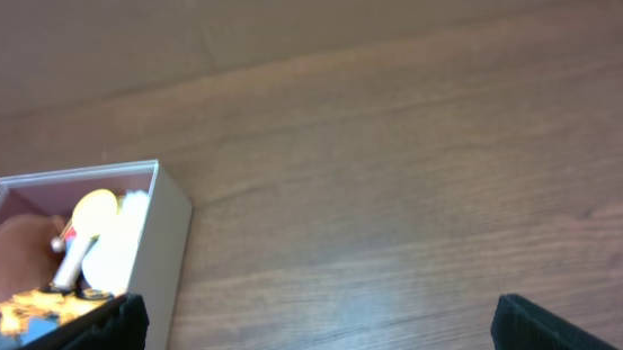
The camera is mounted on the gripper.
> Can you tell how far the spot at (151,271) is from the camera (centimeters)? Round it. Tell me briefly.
34cm or so.
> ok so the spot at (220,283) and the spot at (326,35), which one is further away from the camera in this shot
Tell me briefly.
The spot at (326,35) is farther.
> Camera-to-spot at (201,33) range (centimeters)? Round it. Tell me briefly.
Looks like 57cm.
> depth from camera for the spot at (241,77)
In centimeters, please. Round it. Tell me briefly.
Roughly 61cm from the viewpoint.
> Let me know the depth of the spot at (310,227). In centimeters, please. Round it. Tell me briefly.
The camera is 42cm from the spot at (310,227).
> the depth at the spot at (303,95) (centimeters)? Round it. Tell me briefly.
The spot at (303,95) sits about 56cm away.
